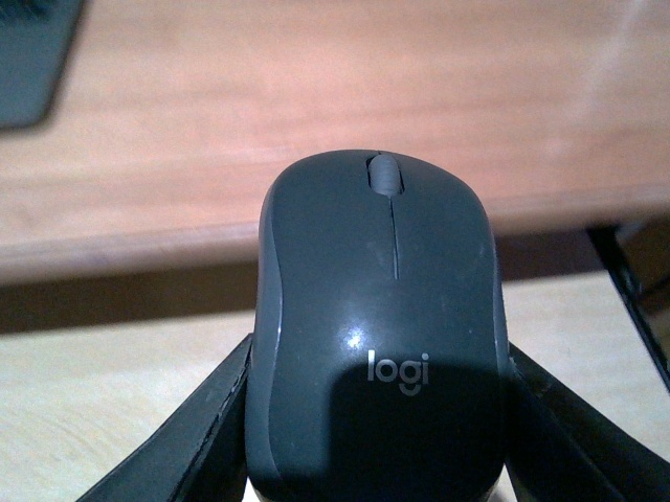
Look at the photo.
Q: distance between point x=386, y=217 and point x=128, y=393, in mm? No need to be exact.
212 mm
Next, the distance between point x=482, y=433 and point x=609, y=472. In mm, please. No need to be exact.
21 mm
how far away is point x=73, y=441 from the camera in this shot
In mm, please. No need to be exact.
224 mm
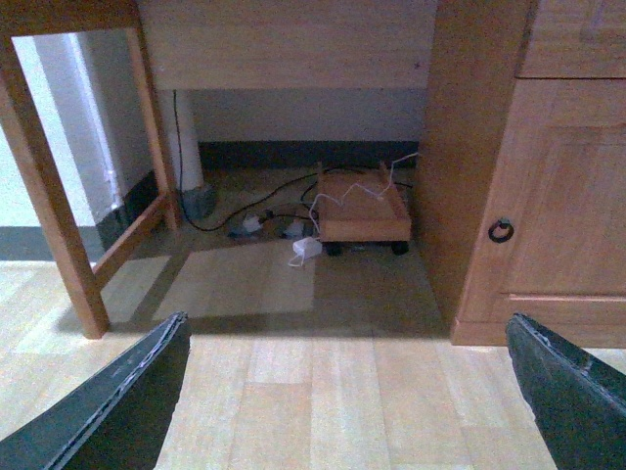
Q: distance between point x=211, y=381 and point x=490, y=151, in mm? No need to be exact.
644 mm
Next, the distance between point x=189, y=390 and point x=227, y=261. In mm, please. No need to be exact.
411 mm
how far away is point x=512, y=44 from the camera in this shot
In mm, please. No need to be exact.
544 mm
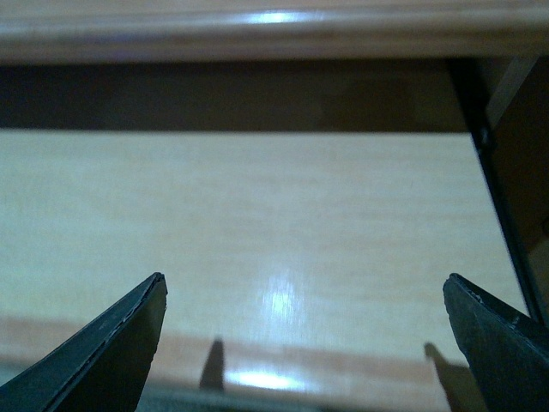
Q: distance between point x=362, y=246 and point x=495, y=308, in mm? No need to be exact.
89 mm
Next, the distance between point x=8, y=209 and point x=404, y=378. In mm, please. No need to be exact.
239 mm
how far away is point x=76, y=243 from the camera in this shot
In mm, please. No need to be exact.
190 mm
